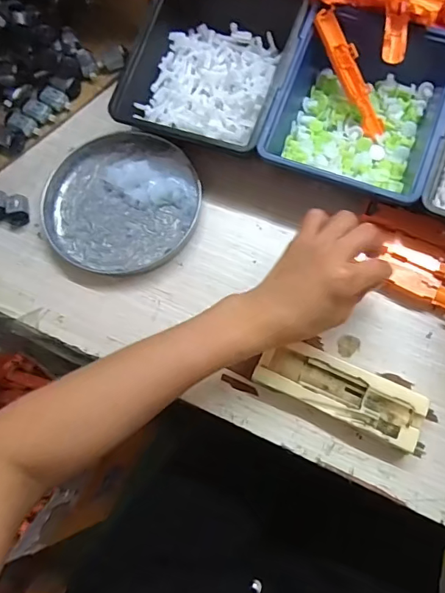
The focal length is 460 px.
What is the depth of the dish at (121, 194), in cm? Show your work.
Endpoints: (40, 203), (200, 203)
Real size ≈ 15.2 cm
Size in the image = 200 - 40 = 160 px
Distance = focal length × real size / size in the image = 460 × 15.2 / 160 = 43.7 cm
